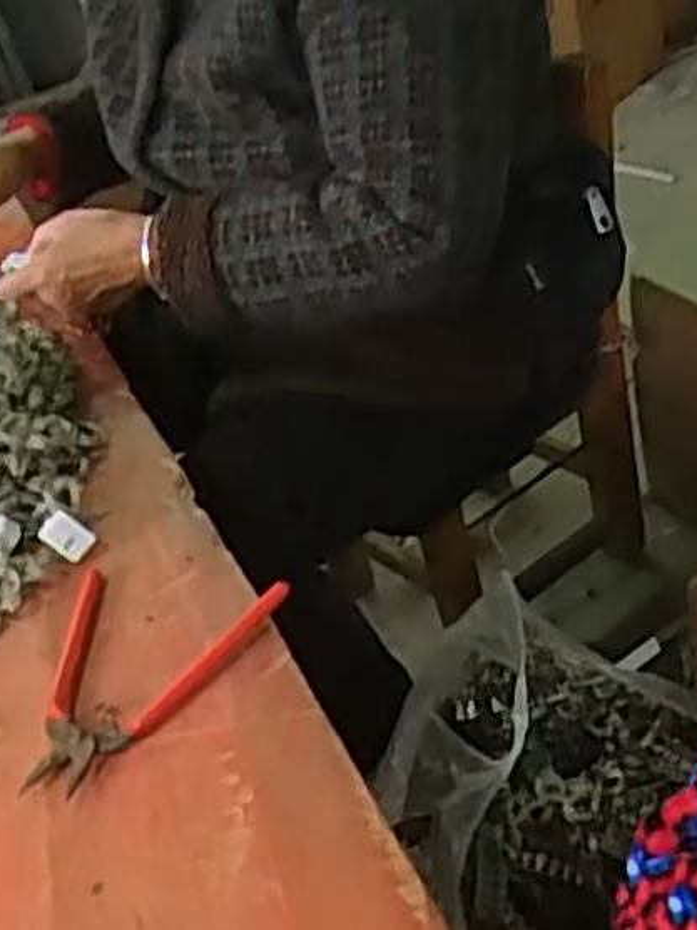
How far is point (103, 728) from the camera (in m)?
0.56
